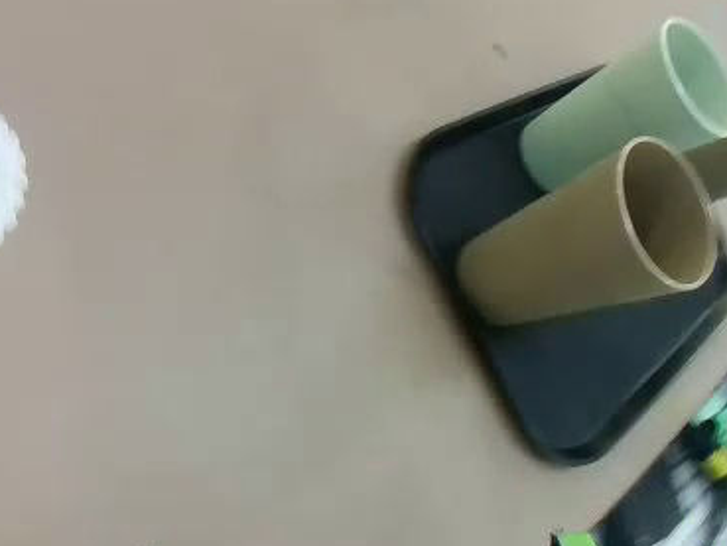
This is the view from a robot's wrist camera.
Camera distance of the spot at (x=387, y=194)? Answer: 47.7 cm
From the camera, how far is the tan cup at pixel (x=592, y=237)? Answer: 36.5 cm
How far away does the spot at (x=416, y=340) sit from the point where this was shot? Answer: 45.8 cm
The spot at (x=438, y=89) — depth? Answer: 52.6 cm
What's the straight distance from the spot at (x=79, y=73) over to the tan cup at pixel (x=592, y=237)? Answer: 30.6 cm
So how far is the spot at (x=438, y=89) from the spot at (x=623, y=401)? Answer: 28.3 cm
Estimate the camera's range to the spot at (x=465, y=474). Answer: 45.2 cm
From where this photo was taken, how far away is the spot at (x=623, y=401)? Answer: 53.7 cm
